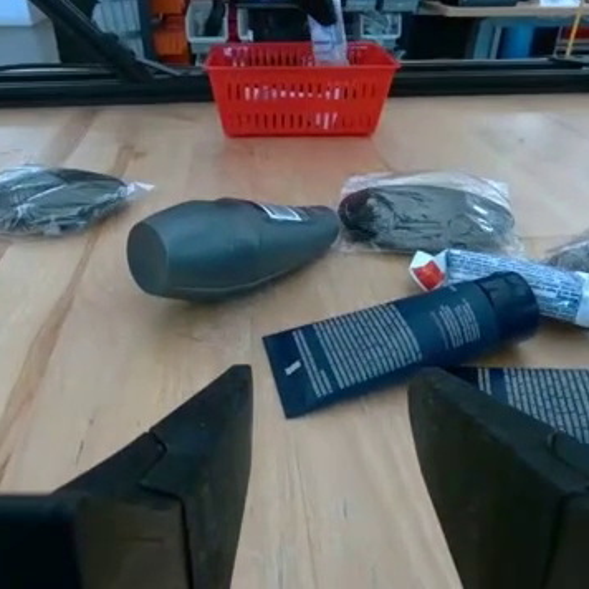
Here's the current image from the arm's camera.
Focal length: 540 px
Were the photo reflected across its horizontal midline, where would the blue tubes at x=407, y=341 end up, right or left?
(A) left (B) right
(B)

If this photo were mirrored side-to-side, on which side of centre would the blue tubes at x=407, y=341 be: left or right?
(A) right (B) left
(B)

